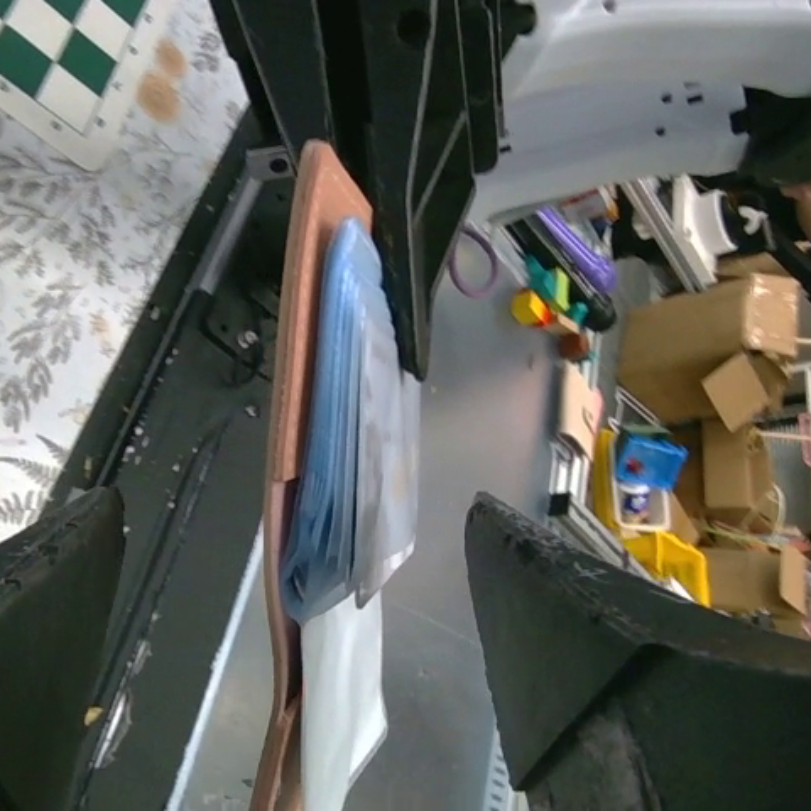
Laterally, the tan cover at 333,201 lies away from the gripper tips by 0.3 inches right.
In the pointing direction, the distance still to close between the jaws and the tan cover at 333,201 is 1.4 inches.
